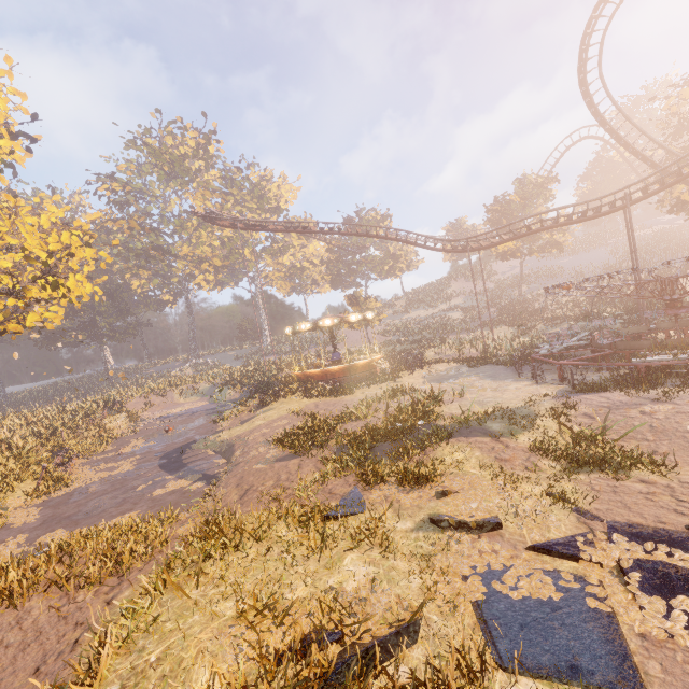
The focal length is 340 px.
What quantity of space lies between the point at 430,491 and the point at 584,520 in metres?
2.70

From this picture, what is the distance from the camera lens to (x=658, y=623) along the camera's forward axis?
12.8ft

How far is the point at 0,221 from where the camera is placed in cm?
1502

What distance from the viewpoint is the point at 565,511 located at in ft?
20.0

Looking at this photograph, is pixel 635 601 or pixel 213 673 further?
pixel 635 601

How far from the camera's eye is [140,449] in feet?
61.9

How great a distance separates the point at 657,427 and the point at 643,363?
4661 millimetres

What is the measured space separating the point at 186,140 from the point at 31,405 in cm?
4480

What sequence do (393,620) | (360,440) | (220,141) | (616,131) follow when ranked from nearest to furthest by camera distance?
(393,620) < (360,440) < (616,131) < (220,141)

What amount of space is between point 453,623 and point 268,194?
6735 cm

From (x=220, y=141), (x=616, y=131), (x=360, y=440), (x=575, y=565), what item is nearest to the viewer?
(x=575, y=565)

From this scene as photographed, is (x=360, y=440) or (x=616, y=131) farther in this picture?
(x=616, y=131)

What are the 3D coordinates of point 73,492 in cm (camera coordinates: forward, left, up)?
(1352, 1063, -581)

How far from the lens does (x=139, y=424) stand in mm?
27719

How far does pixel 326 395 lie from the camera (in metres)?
20.9

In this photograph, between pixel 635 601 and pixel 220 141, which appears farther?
pixel 220 141

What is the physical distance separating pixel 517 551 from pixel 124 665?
18.0ft

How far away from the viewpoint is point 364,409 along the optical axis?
1431 centimetres

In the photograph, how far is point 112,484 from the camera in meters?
13.6

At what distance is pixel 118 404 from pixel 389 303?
56.7 metres

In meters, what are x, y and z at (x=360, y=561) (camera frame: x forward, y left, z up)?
(5.41, -0.25, -3.41)

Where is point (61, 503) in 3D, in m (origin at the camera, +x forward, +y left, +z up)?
(12.53, 10.28, -5.78)

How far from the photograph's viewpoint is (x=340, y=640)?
4.16 metres
